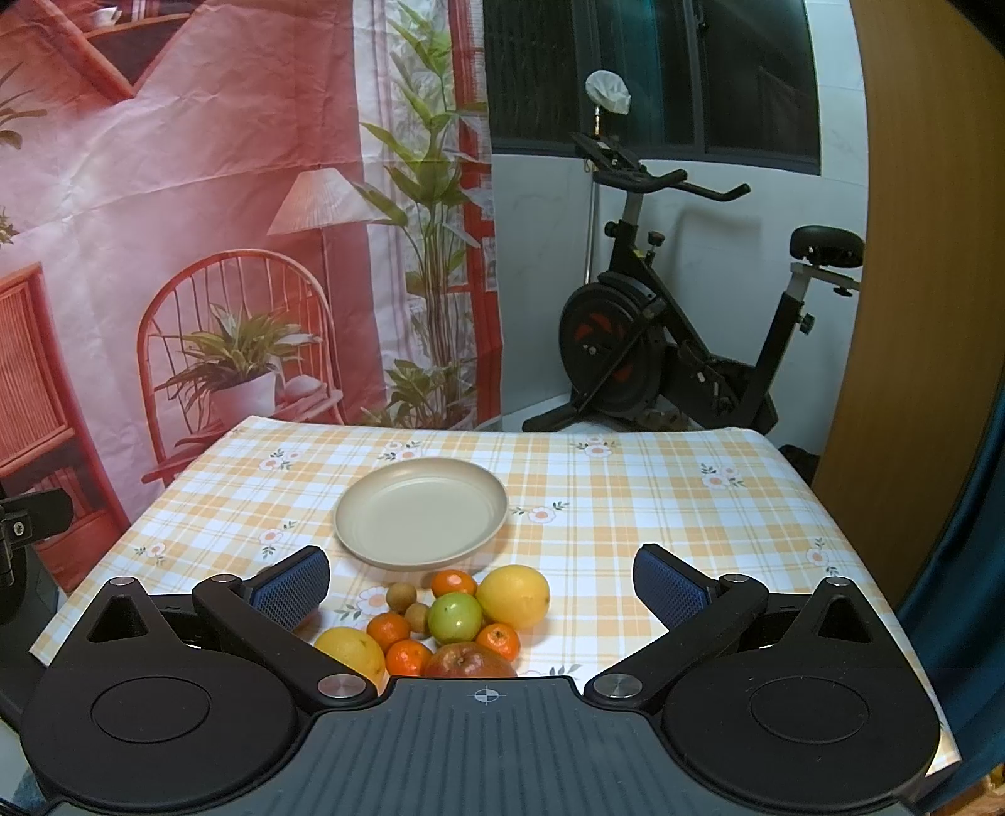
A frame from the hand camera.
Find the true width of the large yellow citrus.
1) 5.4 inches 2) 11.9 inches 3) 2.5 inches 4) 1.1 inches
3)
please estimate depth for the large yellow citrus
1) 42.0 inches 2) 14.5 inches 3) 29.5 inches 4) 20.7 inches
2)
Give the depth of the exercise bike relative to the camera.
1) 50.7 inches 2) 22.0 inches 3) 14.5 inches 4) 33.4 inches
1)
Which is nearer in depth, the beige plate or the red apple near (x=468, y=663)?
1) the red apple 2) the beige plate
1)
please estimate depth for the green apple near (x=456, y=619)
1) 14.3 inches 2) 30.5 inches 3) 6.7 inches
1)
Tell me the distance between the green apple near (x=456, y=619) and the table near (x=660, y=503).
1) 11.8 inches 2) 19.2 inches
1)
